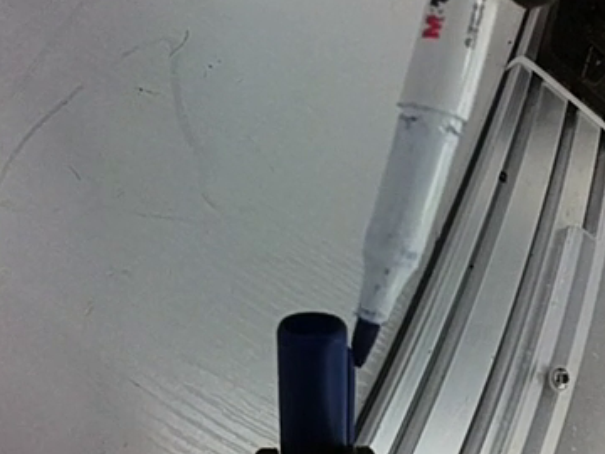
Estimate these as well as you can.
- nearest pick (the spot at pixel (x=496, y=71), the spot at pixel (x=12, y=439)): the spot at pixel (x=12, y=439)
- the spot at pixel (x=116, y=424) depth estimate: 187 mm
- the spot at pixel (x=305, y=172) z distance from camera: 248 mm
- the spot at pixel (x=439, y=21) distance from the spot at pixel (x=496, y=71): 274 mm
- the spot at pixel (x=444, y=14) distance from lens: 70 mm
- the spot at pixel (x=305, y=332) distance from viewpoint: 86 mm
